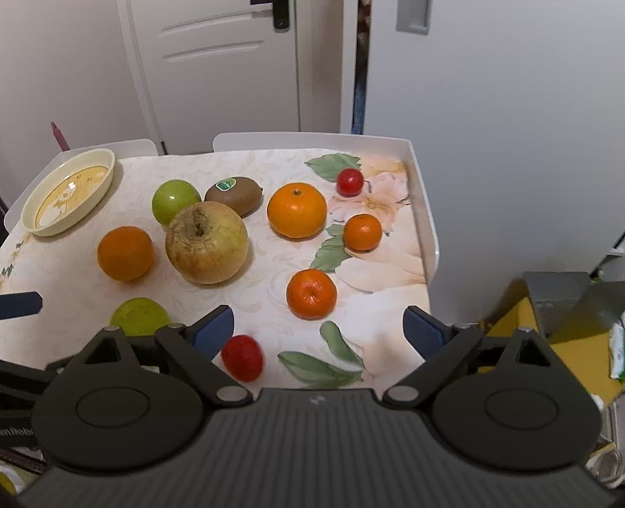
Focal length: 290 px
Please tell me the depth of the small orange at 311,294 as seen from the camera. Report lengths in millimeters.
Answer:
About 218 mm.
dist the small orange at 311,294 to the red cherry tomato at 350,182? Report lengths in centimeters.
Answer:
Straight line: 15.6 cm.
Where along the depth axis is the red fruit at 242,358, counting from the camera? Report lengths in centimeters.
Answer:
About 19.0 cm from the camera.
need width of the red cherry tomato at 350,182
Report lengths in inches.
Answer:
About 1.3 in.
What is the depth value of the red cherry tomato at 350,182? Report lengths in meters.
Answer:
It's about 0.325 m away.
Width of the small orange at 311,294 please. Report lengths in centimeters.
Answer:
Probably around 3.9 cm.
